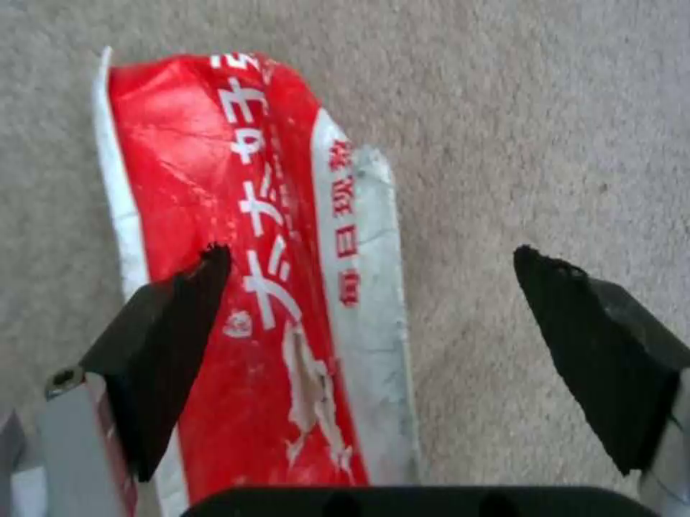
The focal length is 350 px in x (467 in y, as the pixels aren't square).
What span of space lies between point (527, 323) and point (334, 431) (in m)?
0.098

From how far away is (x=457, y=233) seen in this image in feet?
0.515

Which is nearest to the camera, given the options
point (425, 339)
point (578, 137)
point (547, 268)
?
point (547, 268)

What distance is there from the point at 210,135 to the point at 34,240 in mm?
61

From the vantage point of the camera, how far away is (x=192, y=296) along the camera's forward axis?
9.6 cm

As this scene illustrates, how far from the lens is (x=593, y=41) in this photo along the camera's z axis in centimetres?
18.9

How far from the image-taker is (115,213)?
0.117 metres

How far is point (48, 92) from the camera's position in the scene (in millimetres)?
117

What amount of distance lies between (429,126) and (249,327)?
10.1cm

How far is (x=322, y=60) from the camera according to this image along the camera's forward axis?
0.145 meters

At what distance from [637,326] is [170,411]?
0.111 meters

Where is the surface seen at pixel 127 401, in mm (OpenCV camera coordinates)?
(-43, 21, 69)

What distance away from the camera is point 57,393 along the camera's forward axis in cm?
6.4

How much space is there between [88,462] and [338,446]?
0.280 ft

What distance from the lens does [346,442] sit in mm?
129

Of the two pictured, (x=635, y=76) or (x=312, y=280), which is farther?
(x=635, y=76)

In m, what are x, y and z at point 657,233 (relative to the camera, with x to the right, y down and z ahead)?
(0.168, -0.011, 0.190)

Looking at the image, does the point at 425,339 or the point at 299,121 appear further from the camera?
the point at 425,339

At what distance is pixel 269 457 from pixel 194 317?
0.167ft

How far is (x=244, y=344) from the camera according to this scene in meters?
0.126

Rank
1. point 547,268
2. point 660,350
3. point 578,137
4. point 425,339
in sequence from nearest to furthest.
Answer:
1. point 660,350
2. point 547,268
3. point 425,339
4. point 578,137

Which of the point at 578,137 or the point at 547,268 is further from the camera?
the point at 578,137

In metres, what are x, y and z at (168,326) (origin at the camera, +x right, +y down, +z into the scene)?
(-0.043, 0.012, 0.085)
